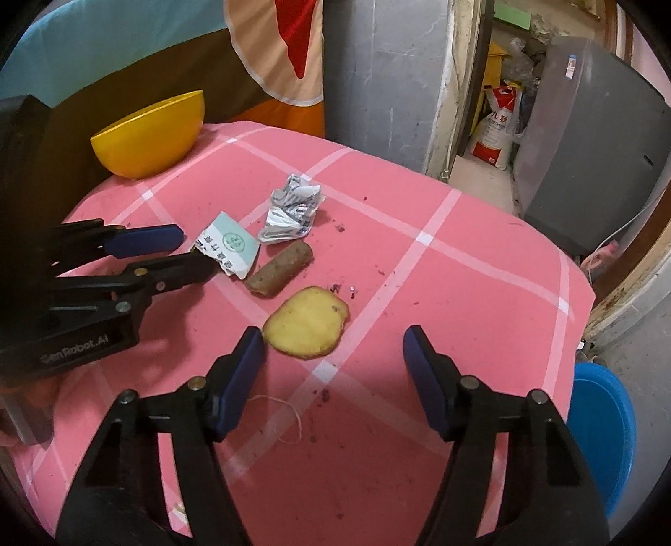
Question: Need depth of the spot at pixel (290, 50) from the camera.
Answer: Approximately 11.8 inches.

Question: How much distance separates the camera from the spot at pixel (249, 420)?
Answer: Approximately 3.7 inches.

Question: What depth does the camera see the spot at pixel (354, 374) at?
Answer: Approximately 4.3 inches.

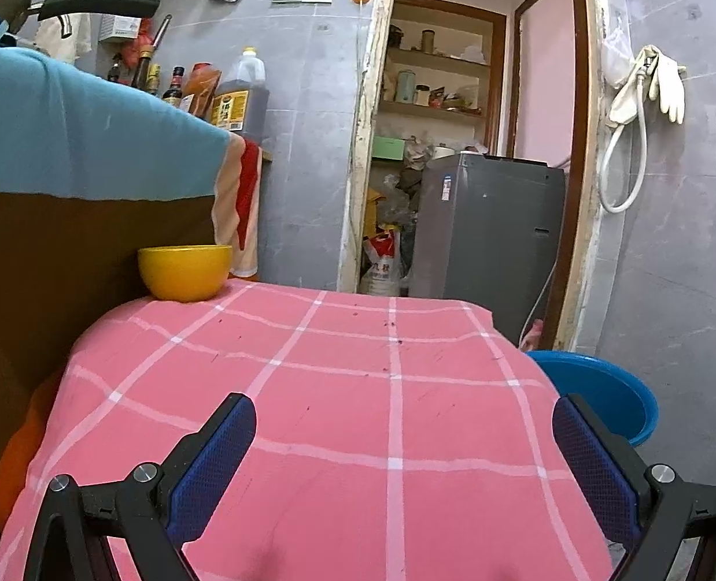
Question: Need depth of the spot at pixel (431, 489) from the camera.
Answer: Approximately 7.0 inches.

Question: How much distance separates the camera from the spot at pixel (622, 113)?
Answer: Approximately 26.4 inches.

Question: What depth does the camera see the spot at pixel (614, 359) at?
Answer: Approximately 34.1 inches.

